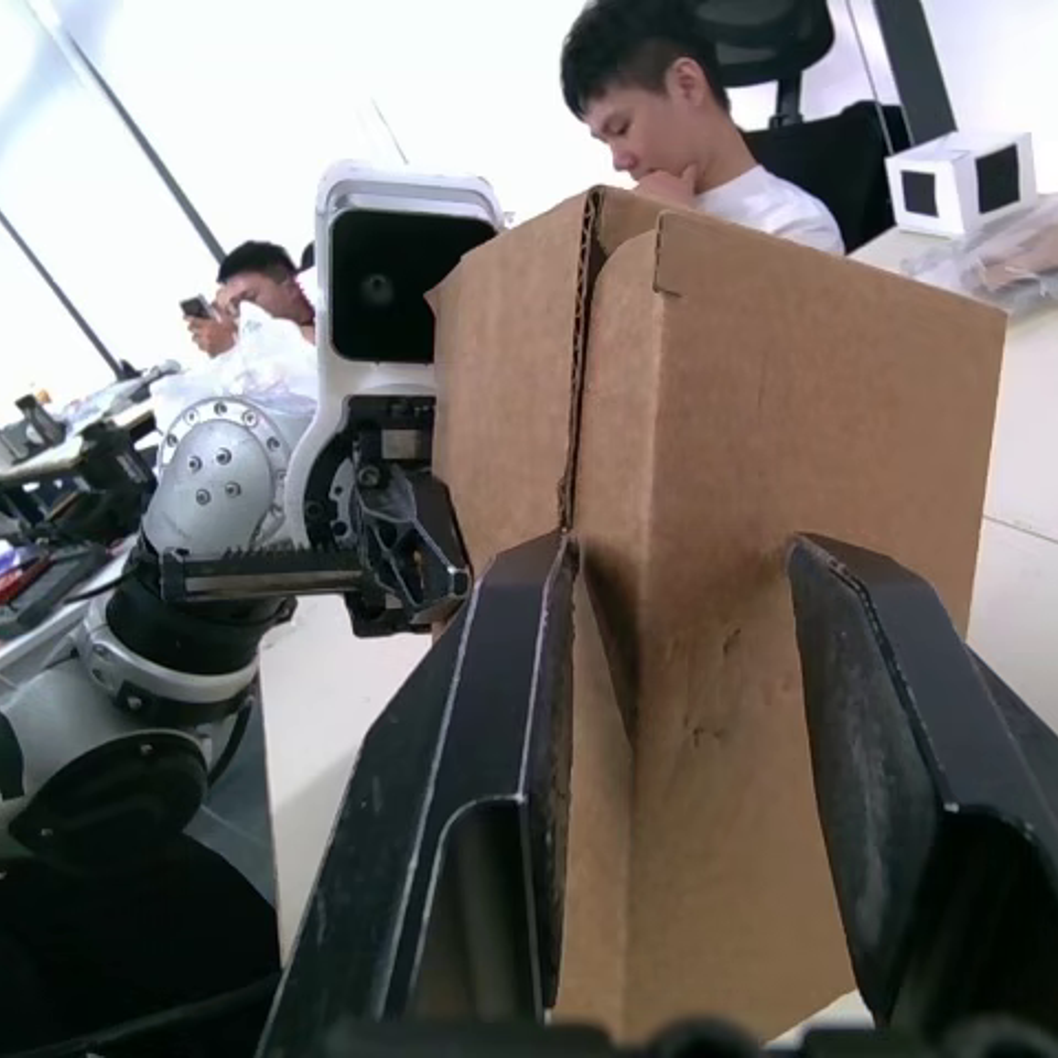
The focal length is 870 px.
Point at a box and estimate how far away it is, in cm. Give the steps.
Location: (957, 181)
Edges: (894, 191), (1034, 174)
Size in pixels = sqrt((1034 - 894)^2 + (191 - 174)^2) = 141 px
Real size ≈ 11.9 cm
Distance = focal length * real size / size in pixels = 870 * 11.9 / 141 = 73.4 cm
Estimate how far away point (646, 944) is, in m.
0.101
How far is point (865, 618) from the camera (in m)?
0.073
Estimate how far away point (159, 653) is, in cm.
32.2
